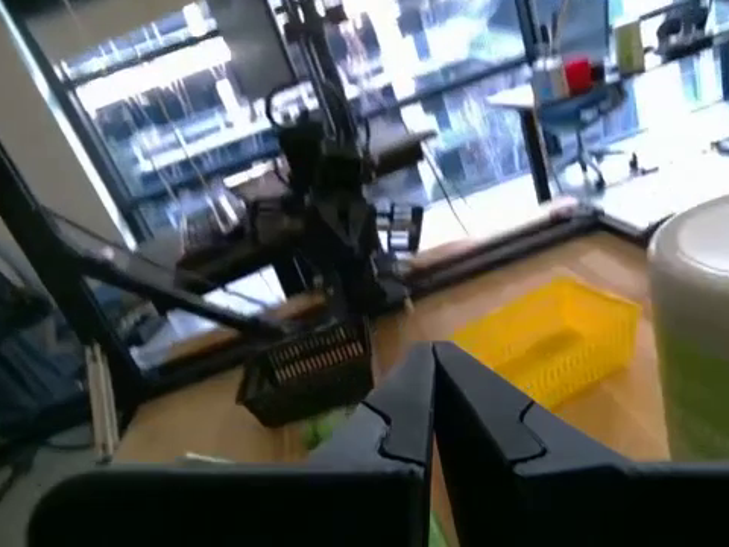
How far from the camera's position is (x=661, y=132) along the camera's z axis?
375.2 centimetres

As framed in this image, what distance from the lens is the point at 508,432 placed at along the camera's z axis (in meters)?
0.063

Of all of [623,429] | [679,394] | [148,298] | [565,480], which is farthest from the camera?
[148,298]

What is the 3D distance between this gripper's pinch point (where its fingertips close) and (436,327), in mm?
534

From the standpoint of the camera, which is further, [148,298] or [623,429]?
[148,298]

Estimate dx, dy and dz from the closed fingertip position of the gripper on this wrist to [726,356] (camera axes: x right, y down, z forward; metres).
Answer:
(0.117, 0.012, 0.063)

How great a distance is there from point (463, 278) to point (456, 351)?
0.650m

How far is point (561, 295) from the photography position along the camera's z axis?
0.533 meters

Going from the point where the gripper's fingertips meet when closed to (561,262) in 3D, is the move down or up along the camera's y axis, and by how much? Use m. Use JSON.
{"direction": "up", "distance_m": 0.035}

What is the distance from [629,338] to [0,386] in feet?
10.335

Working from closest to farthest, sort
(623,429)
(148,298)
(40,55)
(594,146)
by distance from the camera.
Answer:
(623,429), (148,298), (40,55), (594,146)

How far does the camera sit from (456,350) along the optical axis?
0.097m

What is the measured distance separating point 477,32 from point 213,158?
2.169 metres

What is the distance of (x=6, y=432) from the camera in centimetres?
75.7

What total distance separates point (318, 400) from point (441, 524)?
217mm

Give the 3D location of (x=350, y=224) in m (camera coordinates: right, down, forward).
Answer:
(-0.014, -0.051, 0.506)

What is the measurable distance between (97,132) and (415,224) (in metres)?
3.651

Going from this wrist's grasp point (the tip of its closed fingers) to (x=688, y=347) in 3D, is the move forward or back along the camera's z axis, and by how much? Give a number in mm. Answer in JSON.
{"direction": "forward", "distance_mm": 79}

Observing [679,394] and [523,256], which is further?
[523,256]

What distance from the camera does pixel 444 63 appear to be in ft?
11.798

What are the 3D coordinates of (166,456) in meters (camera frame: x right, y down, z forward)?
(-0.229, 0.213, 0.576)

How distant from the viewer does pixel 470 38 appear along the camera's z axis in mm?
3560

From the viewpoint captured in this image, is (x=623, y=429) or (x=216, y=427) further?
(x=216, y=427)

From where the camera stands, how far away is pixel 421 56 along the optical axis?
3563mm

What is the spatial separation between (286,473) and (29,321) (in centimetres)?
125.8

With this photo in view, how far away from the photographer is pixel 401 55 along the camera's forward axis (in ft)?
11.644

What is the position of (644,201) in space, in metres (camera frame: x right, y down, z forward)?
(1.762, -0.453, 2.964)
